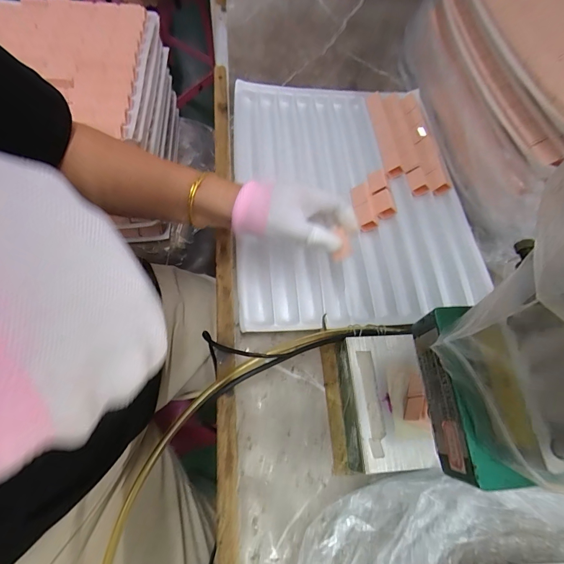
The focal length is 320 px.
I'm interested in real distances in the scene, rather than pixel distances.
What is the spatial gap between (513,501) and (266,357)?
25.2 centimetres

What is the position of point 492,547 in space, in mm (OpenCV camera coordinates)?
(195, 246, 299)

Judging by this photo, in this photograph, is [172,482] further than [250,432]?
Yes

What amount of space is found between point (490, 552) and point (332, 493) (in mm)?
152

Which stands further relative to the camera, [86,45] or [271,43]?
[271,43]

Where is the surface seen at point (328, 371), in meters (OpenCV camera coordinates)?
(0.053, 0.100, 0.362)

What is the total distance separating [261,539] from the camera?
0.969 feet

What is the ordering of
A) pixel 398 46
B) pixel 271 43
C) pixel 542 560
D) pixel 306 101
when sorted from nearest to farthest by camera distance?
pixel 542 560
pixel 306 101
pixel 271 43
pixel 398 46

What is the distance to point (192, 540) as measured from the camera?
375 mm

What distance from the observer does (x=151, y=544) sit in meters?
0.351

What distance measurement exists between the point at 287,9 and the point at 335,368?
72.7 cm

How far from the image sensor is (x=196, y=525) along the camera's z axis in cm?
38.9

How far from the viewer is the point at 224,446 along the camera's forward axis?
0.301m

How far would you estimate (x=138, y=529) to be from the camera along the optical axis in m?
0.355

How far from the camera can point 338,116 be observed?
0.530 meters

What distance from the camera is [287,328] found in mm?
360

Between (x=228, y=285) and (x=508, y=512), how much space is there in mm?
342

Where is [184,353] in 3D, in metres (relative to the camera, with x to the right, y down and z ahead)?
(-0.137, 0.099, 0.450)

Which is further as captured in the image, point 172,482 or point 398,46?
point 398,46

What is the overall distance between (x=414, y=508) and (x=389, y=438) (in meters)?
0.061

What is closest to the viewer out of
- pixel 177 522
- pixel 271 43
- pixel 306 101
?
pixel 177 522

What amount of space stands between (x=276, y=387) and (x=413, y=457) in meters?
0.144

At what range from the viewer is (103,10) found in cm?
50.4
